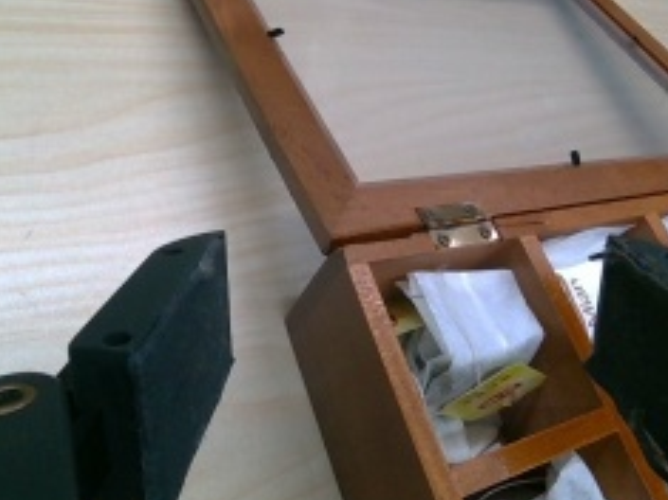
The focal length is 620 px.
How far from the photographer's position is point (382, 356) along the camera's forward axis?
0.502 ft

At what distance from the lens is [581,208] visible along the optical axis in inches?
8.30

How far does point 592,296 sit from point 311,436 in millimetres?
108

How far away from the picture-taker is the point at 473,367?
16.6 centimetres

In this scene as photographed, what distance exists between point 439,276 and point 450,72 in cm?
15.0

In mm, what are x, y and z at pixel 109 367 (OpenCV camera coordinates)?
(-25, 13, 69)

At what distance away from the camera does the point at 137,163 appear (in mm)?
217

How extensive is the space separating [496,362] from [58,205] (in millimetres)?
142

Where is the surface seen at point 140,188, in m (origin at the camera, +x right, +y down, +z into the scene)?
(-0.065, -0.021, 0.212)

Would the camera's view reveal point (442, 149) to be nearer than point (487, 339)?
No

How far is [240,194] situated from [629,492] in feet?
0.510

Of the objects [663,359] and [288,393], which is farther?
[288,393]

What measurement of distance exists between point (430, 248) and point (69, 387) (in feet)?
0.399

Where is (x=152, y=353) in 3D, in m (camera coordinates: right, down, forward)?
(-0.021, 0.012, 0.072)

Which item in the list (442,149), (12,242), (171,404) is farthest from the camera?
(442,149)

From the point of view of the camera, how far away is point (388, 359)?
15.3 centimetres

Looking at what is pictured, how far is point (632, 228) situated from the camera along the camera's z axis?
22.3 cm

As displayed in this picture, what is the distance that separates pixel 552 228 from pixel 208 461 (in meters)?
0.128

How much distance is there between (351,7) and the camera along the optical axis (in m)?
0.291

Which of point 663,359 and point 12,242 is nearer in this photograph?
point 663,359

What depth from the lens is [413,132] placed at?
0.867 ft

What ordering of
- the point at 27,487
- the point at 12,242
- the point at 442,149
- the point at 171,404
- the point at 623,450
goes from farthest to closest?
the point at 442,149, the point at 12,242, the point at 623,450, the point at 171,404, the point at 27,487

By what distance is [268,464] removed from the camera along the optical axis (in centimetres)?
18.1
